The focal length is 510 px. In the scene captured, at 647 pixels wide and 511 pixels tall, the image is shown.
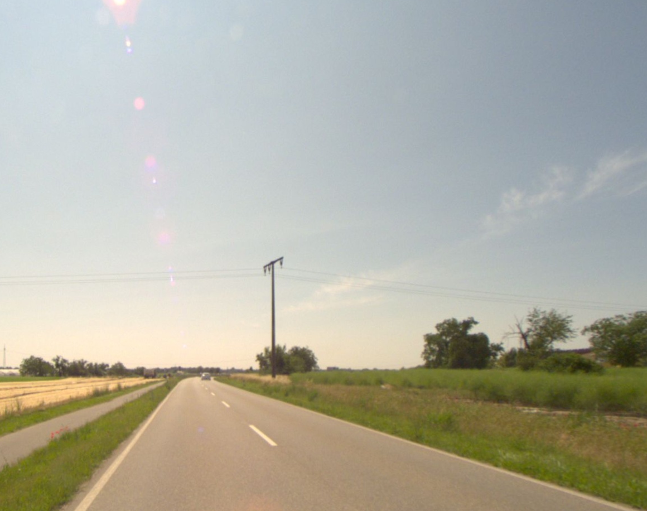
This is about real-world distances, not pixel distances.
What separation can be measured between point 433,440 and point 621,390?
14.5 meters

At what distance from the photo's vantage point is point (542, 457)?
10.5 m

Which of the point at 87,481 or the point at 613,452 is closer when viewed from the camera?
the point at 87,481

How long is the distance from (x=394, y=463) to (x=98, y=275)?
1411 inches

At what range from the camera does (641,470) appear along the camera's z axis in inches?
369

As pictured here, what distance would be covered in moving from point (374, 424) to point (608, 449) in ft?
17.9

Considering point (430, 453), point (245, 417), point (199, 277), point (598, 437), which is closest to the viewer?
point (430, 453)

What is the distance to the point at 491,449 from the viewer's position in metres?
11.0

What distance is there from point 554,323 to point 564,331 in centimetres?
430

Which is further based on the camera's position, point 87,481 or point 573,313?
point 573,313

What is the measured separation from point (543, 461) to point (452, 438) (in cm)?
289

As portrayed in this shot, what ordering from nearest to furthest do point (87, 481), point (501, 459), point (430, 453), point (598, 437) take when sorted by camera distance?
point (87, 481), point (501, 459), point (430, 453), point (598, 437)

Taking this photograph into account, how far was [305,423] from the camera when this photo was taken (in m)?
15.4

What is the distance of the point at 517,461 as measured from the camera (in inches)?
384

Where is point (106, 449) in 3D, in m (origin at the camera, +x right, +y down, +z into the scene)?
(-4.21, 3.68, 8.85)

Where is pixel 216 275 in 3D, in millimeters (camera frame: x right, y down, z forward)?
(-9863, 1459, 46494)

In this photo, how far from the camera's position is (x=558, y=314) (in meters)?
73.2

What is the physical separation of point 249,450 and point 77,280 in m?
36.0

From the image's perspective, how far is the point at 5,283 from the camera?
122 feet

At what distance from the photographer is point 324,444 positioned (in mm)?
11158

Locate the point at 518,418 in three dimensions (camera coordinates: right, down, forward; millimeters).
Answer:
(5573, 4845, 16260)

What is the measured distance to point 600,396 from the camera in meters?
23.2

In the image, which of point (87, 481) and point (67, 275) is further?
point (67, 275)
